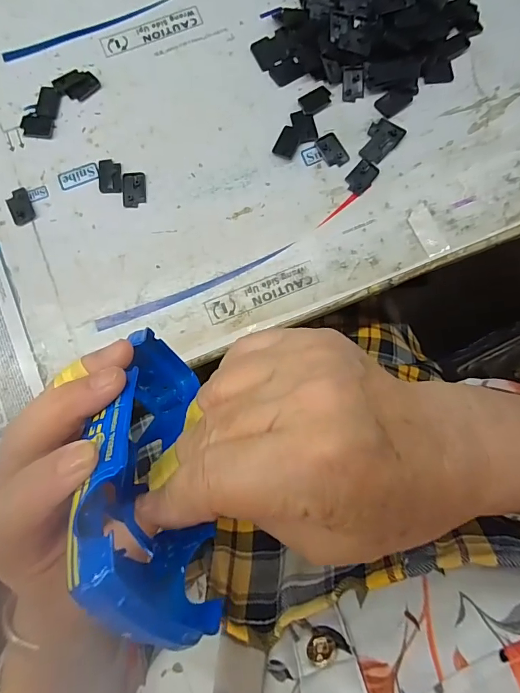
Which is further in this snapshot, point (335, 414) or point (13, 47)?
point (13, 47)

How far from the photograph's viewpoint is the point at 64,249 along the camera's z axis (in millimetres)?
321

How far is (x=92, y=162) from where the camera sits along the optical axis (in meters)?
0.324

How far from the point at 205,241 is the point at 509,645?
28.3 centimetres

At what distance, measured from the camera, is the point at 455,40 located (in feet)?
1.108

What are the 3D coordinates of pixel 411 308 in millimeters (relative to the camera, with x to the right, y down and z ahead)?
(354, -95, 993)

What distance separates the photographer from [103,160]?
1.064 ft

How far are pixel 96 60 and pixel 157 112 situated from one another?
7.3 centimetres

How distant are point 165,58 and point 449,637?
425mm

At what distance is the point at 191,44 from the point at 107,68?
0.076 metres

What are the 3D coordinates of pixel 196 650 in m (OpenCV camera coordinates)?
(-0.033, 0.151, 0.229)

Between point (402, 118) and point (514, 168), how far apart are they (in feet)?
0.331

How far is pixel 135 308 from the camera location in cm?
32.2

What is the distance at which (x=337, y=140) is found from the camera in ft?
1.091

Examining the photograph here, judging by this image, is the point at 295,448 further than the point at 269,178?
No

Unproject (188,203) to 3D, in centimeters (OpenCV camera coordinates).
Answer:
(-5.9, -11.9, 33.0)

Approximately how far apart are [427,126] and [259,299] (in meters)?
0.205

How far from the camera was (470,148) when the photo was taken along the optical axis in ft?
1.112

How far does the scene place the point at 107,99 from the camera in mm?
329

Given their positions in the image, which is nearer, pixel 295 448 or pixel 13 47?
pixel 295 448

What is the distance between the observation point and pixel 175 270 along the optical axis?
0.326 m
